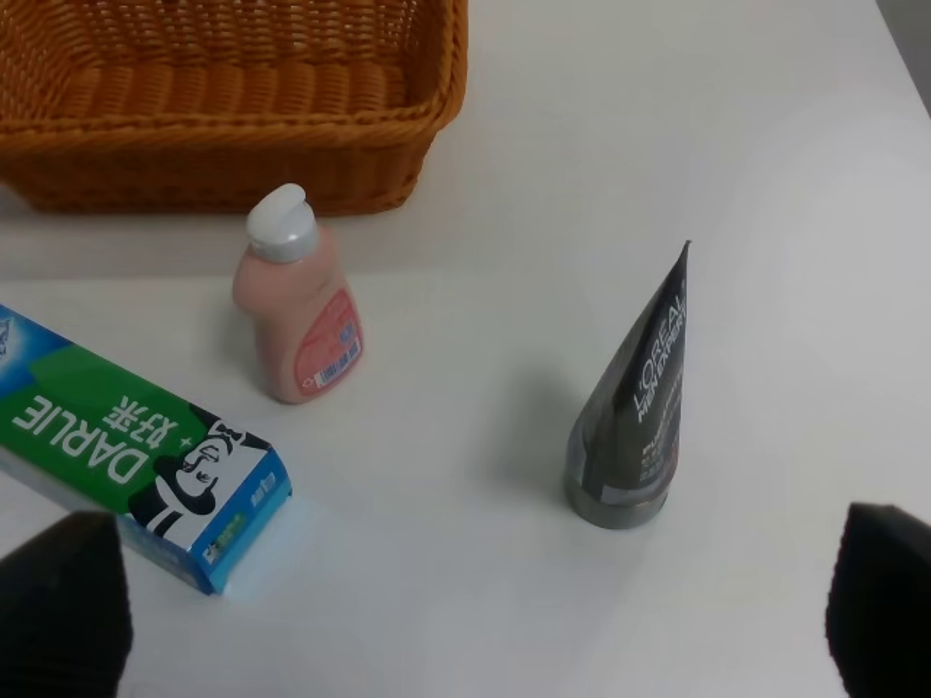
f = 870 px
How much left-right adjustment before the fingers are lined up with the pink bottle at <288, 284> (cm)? Left: 7.8 cm
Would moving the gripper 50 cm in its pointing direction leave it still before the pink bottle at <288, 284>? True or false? False
